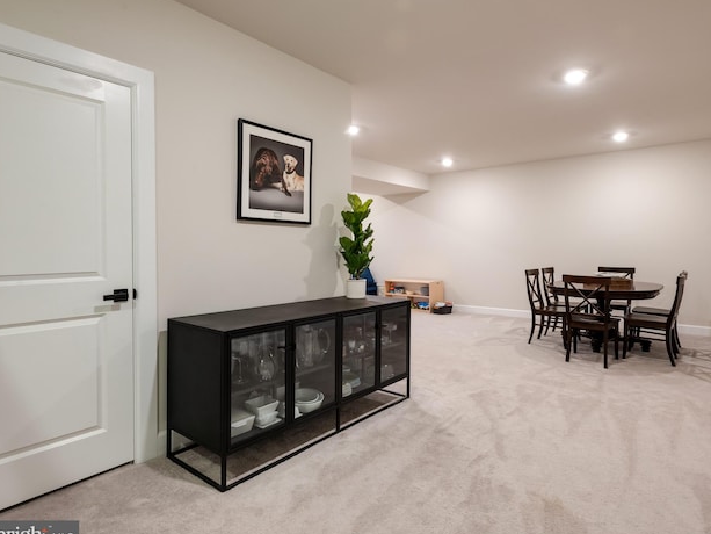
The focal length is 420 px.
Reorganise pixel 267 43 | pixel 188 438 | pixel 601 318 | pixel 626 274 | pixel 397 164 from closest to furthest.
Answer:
pixel 188 438 < pixel 267 43 < pixel 601 318 < pixel 626 274 < pixel 397 164

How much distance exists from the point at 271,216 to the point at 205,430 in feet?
4.49

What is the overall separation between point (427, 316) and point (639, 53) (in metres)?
4.66

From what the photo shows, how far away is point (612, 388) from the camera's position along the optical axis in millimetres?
3347

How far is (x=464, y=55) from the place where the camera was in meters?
3.00

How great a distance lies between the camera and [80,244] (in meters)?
2.00

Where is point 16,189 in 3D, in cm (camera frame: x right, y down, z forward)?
(-145, -33, 181)

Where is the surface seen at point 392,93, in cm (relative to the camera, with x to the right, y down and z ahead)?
(33, -155, 375)

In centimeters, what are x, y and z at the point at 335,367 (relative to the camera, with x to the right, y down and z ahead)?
(-12, 61, 254)

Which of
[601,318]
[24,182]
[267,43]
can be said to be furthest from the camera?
[601,318]

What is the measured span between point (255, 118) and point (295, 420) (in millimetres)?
1876

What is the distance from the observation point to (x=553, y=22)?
8.42 feet

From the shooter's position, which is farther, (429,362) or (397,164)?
(397,164)

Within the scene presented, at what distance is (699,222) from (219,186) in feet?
19.2

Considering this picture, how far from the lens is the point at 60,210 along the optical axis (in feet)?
6.34

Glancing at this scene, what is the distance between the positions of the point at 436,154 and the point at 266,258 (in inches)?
160

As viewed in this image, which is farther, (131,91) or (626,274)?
(626,274)

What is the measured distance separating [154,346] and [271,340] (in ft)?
2.05

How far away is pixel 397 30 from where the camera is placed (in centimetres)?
268

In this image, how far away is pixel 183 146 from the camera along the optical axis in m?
2.35

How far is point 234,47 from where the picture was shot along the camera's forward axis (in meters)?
2.62

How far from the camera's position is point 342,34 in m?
2.71

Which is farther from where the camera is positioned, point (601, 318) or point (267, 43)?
point (601, 318)
